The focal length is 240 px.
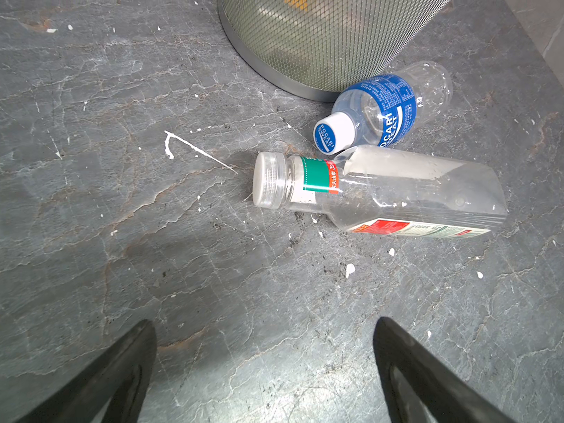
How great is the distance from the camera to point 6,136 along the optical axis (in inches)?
5.97

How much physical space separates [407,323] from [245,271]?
152 millimetres

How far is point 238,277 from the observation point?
18.2 cm

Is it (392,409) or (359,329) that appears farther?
(359,329)

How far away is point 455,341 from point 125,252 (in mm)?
291

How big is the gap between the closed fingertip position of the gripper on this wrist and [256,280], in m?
0.091

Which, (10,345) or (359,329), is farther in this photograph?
(359,329)

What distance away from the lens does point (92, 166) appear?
166 mm

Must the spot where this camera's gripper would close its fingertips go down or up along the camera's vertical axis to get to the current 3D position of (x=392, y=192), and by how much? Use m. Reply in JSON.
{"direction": "up", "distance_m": 0.060}

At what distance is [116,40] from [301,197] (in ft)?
0.707

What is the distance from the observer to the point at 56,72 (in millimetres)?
174

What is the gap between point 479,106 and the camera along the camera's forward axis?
376 mm

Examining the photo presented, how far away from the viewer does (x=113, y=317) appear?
5.82 inches

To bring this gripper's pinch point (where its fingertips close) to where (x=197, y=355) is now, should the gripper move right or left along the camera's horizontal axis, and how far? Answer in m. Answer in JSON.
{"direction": "left", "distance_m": 0.049}

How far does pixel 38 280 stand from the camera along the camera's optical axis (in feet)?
0.457

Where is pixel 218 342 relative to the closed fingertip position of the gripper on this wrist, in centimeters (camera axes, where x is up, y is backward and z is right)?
(-3.8, -6.9, -3.7)

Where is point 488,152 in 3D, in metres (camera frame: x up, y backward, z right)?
(0.077, -0.346, 0.286)

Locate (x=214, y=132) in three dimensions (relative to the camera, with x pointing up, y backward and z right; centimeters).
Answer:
(6.8, -20.8, -6.2)

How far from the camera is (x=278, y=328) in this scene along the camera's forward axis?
182 mm

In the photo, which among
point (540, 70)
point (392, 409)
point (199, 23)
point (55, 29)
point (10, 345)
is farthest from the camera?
point (540, 70)

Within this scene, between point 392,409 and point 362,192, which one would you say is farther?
point 362,192

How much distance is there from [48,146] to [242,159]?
14.4cm

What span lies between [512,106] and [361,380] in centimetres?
48.1

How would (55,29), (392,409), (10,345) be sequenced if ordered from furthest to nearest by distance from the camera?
(55,29), (10,345), (392,409)

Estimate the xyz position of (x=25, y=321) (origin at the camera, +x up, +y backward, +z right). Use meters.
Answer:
(-0.061, -0.133, -0.151)

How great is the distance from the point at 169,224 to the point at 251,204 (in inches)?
2.63

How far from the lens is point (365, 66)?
22.3 centimetres
